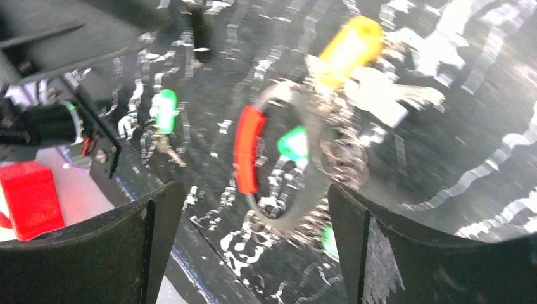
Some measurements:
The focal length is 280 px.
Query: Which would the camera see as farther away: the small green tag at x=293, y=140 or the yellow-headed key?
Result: the small green tag
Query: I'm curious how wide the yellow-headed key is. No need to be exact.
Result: about 3 centimeters
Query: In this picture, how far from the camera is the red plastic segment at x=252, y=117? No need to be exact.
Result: about 23 centimeters
